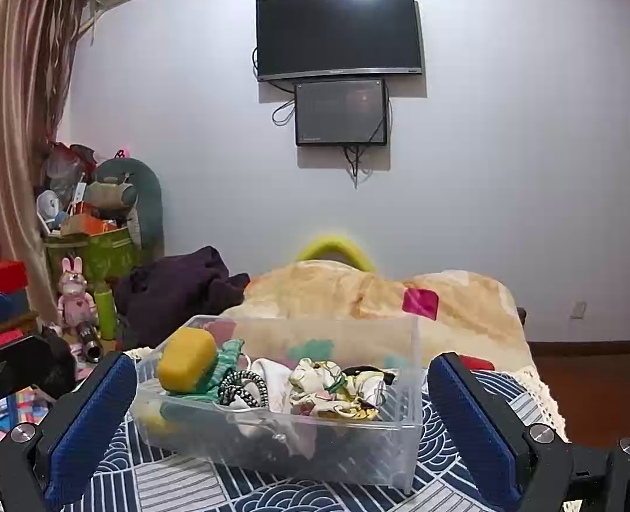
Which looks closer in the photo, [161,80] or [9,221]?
[9,221]

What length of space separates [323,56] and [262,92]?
1.121 ft

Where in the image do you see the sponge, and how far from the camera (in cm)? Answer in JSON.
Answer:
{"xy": [188, 360], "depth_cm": 28.7}

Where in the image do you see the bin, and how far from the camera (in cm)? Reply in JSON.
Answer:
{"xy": [349, 451], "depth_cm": 23.0}

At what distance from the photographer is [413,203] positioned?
1566mm

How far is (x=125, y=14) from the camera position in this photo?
5.205ft

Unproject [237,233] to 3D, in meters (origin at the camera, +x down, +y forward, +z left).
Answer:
(-0.111, 1.779, 0.383)

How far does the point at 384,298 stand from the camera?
82.4cm

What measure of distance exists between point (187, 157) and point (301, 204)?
2.112 feet

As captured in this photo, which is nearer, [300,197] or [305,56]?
[305,56]

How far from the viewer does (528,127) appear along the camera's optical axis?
135.9 centimetres

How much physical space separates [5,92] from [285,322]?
195.0 centimetres

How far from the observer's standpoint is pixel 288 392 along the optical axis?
267 mm

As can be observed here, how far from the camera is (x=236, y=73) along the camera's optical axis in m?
1.57

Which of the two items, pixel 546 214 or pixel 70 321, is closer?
pixel 70 321

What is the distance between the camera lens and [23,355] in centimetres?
10.0

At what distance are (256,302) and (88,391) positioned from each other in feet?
2.60

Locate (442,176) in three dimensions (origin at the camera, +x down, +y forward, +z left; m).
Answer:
(-0.345, 1.508, -0.564)

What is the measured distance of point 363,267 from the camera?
64.98 inches
